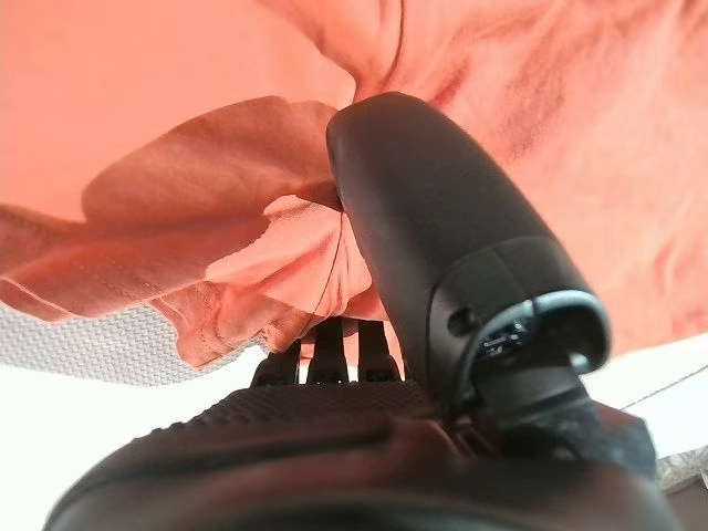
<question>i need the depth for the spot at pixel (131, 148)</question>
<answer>94mm.</answer>
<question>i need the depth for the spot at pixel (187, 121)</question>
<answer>93mm.</answer>
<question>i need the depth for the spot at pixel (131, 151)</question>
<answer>94mm.</answer>
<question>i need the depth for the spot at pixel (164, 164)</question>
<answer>95mm.</answer>
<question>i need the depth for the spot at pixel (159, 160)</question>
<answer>95mm.</answer>
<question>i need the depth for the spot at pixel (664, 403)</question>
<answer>527mm.</answer>
